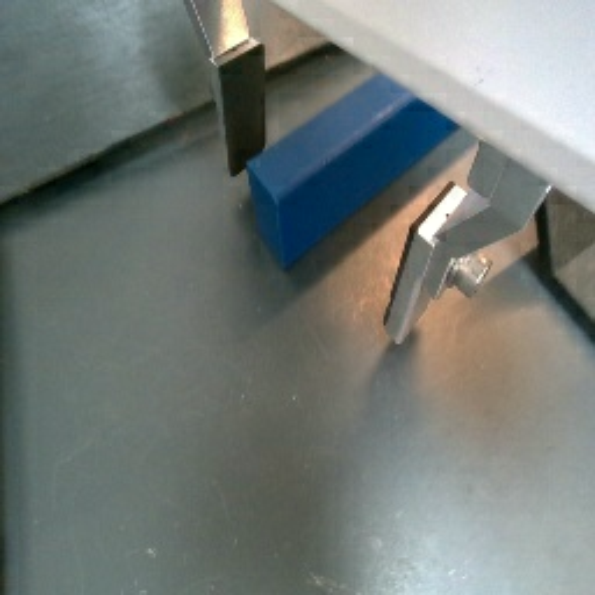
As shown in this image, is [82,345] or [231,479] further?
[82,345]

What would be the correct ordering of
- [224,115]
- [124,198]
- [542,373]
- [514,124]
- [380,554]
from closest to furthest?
1. [514,124]
2. [380,554]
3. [542,373]
4. [224,115]
5. [124,198]

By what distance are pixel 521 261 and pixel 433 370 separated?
0.186ft

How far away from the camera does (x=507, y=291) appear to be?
0.144 metres

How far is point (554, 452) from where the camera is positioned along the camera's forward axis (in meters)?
0.118

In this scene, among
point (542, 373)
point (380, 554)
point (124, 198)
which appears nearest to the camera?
point (380, 554)

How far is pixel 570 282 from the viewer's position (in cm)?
13.6

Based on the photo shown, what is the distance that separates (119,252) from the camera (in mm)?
168

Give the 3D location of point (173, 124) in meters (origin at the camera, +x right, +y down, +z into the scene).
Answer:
(-0.064, -0.072, 0.197)

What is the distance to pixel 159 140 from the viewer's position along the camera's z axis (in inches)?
7.83

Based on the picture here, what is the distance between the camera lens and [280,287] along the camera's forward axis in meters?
0.153

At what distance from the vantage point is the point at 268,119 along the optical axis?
20.2 cm

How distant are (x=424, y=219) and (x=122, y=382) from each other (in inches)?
4.61

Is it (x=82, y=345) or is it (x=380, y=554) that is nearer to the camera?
(x=380, y=554)

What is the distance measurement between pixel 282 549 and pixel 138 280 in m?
0.103

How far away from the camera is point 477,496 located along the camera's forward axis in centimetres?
11.4

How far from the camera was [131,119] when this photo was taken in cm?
18.6

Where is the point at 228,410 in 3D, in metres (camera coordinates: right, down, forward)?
(-0.022, 0.030, 0.132)

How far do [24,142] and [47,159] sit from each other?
1.1 centimetres

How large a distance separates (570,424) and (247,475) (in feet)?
0.359

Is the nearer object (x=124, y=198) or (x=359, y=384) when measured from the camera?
(x=359, y=384)

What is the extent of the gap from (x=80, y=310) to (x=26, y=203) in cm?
6.9

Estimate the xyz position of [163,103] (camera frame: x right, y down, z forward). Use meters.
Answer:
(-0.067, -0.077, 0.190)
